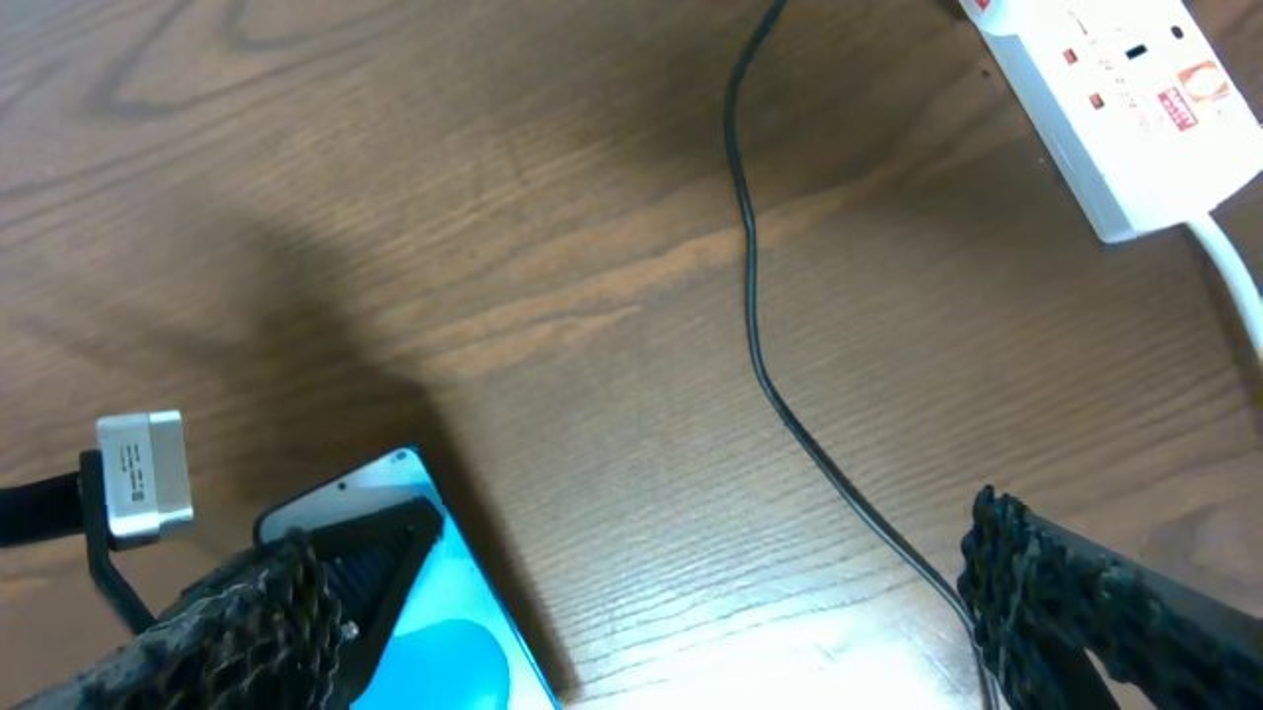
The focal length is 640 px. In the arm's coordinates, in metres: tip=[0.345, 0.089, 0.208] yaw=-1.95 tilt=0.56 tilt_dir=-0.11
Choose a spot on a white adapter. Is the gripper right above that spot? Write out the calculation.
White adapter: at (1141, 117)
Spot straight below the gripper: (701, 474)
Gap right in the image ≈ 0.181 m
Gap up in the image ≈ 0.150 m
Image right, in the arm's axes = (cos(yaw), sin(yaw)) = (cos(-1.95), sin(-1.95)) = (-0.370, -0.929)
Image up, in the arm's axes = (-sin(yaw), cos(yaw)) = (0.929, -0.370)
Move = gap right * image right + gap up * image up = 0.181 * (-0.370, -0.929) + 0.150 * (0.929, -0.370) = (0.072, -0.224) m
New position = tip + move = (0.345, 0.089) + (0.072, -0.224) = (0.417, -0.135) m
Distance to move = sqrt(0.072^2 + (-0.224)^2) = 0.235 m
Lined up (within 0.02 m)? 0.235 >= 0.02, so no
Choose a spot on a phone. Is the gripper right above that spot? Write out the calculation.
Phone: at (458, 663)
Spot straight below the gripper: (701, 474)
Gap right in the image ≈ -0.119 m
Gap up in the image ≈ -0.094 m
Image right, in the arm's axes = (cos(yaw), sin(yaw)) = (cos(-1.95), sin(-1.95)) = (-0.370, -0.929)
Image up, in the arm's axes = (-sin(yaw), cos(yaw)) = (0.929, -0.370)
Move = gap right * image right + gap up * image up = -0.119 * (-0.370, -0.929) + (-0.094) * (0.929, -0.370) = (-0.043, 0.145) m
New position = tip + move = (0.345, 0.089) + (-0.043, 0.145) = (0.302, 0.234) m
Distance to move = sqrt((-0.043)^2 + 0.145^2) = 0.151 m
Lined up (within 0.02 m)? 0.151 >= 0.02, so no
